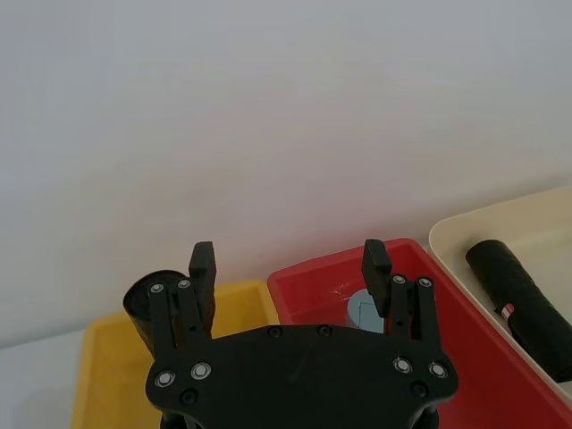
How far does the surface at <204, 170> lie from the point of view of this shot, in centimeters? 34.8
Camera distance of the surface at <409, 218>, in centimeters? 47.9
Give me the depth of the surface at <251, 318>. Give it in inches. 15.9
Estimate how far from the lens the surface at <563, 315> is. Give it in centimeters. 42.6
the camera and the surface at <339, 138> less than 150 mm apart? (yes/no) No
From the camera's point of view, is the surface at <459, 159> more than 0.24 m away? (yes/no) Yes
